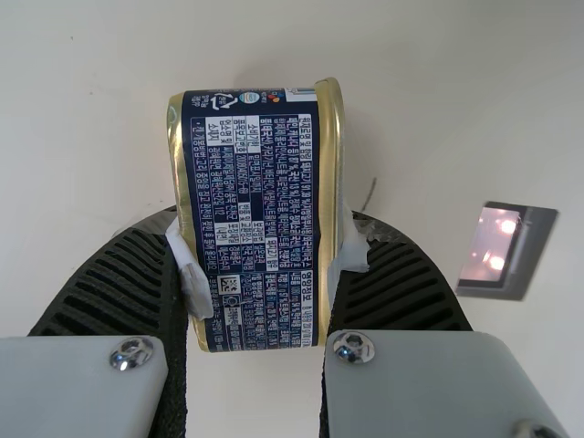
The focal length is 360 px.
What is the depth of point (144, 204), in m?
0.17
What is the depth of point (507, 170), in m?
0.19
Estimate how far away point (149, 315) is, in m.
0.08
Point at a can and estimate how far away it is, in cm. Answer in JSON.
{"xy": [256, 154], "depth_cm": 9.2}
